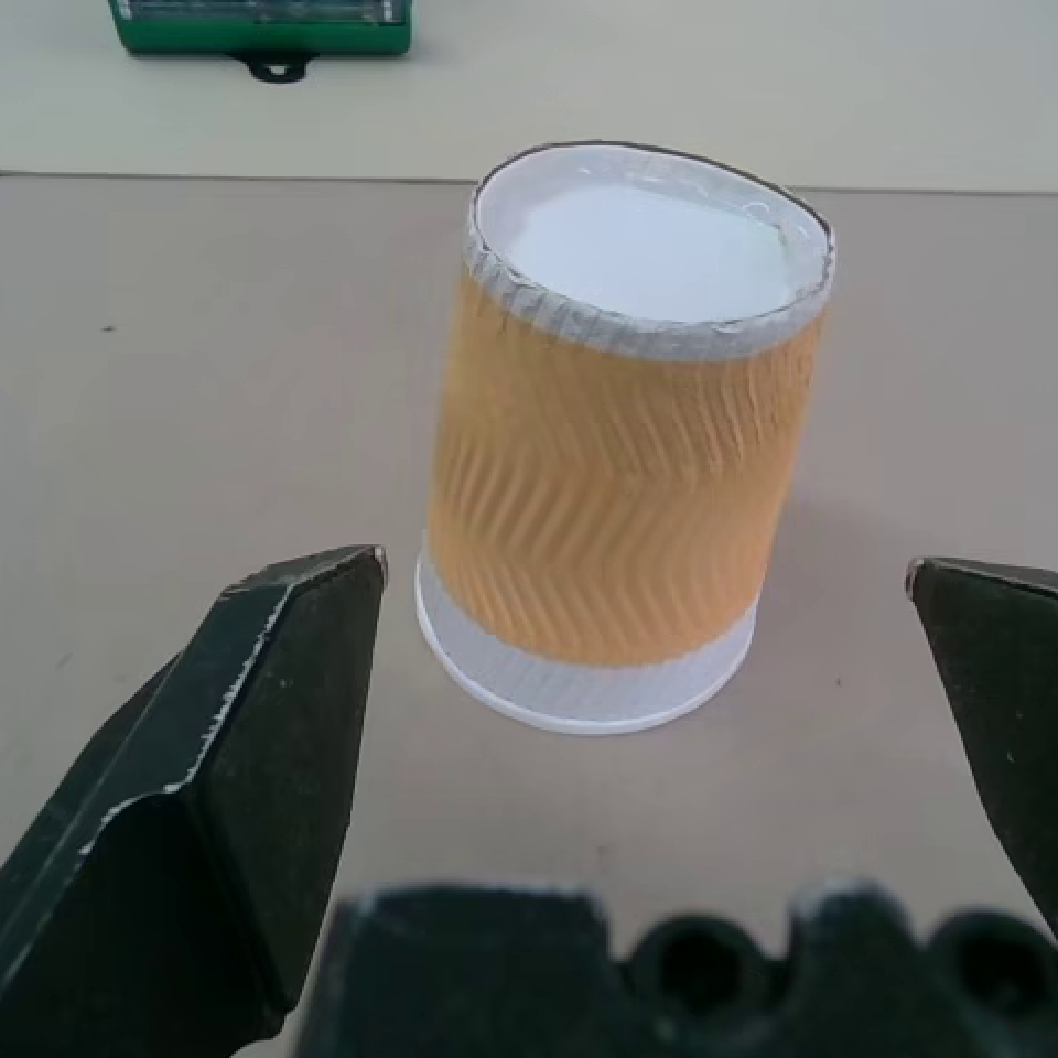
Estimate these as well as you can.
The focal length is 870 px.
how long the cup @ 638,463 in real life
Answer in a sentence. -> The longest visible dimension of the cup @ 638,463 is 11.4cm.
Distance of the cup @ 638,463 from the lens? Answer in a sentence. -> From the viewpoint of this photo, the cup @ 638,463 is 14.2cm away.
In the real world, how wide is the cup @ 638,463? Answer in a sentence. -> The breadth of the cup @ 638,463 is about 6.7cm.
